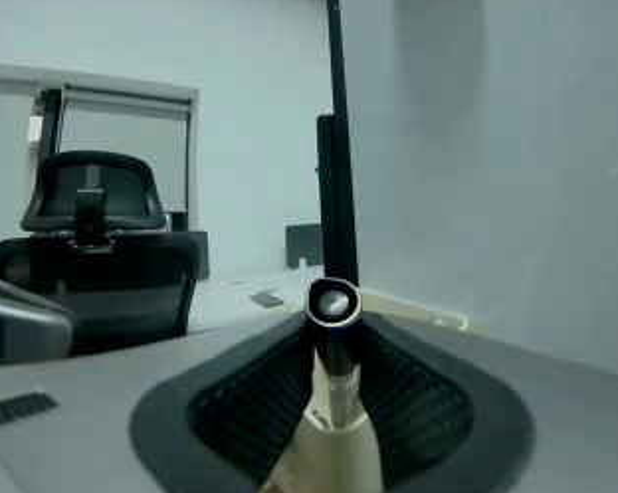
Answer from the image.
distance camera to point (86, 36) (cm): 114.1
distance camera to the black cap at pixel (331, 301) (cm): 10.3
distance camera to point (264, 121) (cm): 177.2
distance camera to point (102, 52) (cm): 120.7
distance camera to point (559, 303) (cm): 12.4
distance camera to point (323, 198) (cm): 28.6
